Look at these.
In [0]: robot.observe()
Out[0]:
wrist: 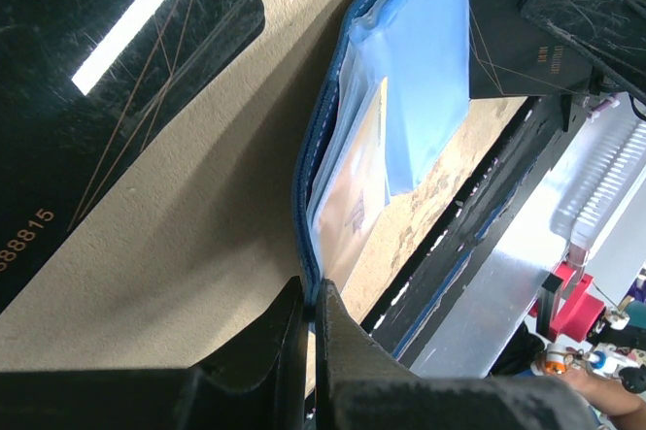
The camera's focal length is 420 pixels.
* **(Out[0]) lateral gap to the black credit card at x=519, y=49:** right 3.5 in
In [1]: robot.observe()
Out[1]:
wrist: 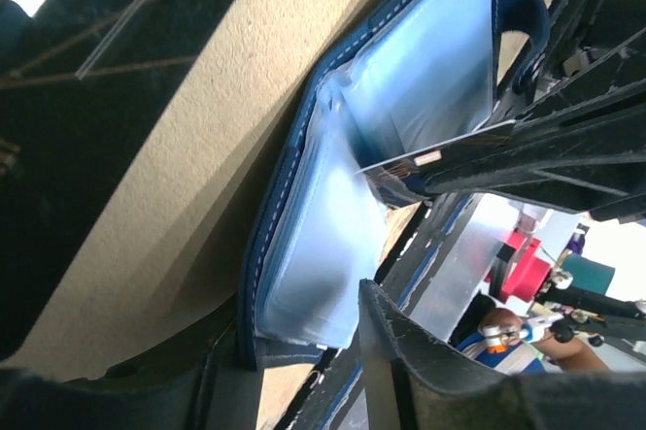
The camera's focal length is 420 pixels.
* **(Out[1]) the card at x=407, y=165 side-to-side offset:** right 1.4 in
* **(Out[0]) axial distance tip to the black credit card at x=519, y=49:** 3.7 in
